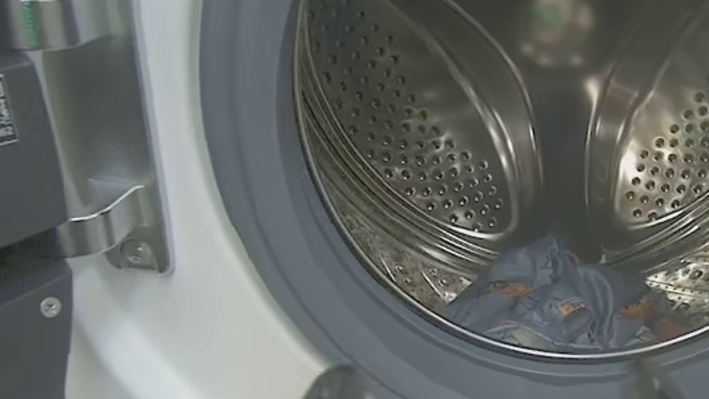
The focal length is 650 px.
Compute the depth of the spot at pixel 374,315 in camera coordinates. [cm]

31.0 centimeters

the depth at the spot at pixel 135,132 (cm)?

25.9 centimeters

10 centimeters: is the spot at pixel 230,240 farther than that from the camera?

yep

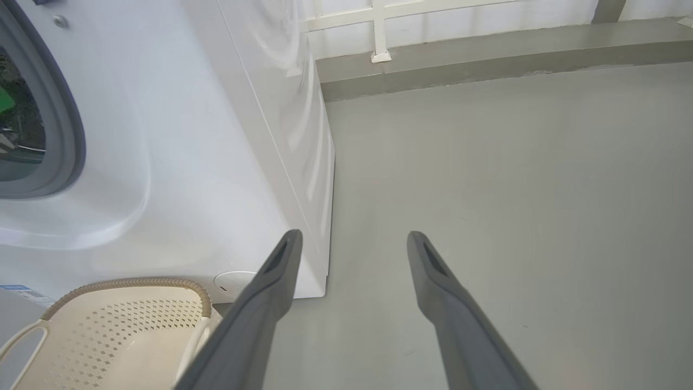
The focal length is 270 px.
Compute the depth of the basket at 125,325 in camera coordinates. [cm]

40.8 centimeters

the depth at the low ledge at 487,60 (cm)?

83.2 centimeters

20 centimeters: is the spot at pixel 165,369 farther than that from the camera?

yep

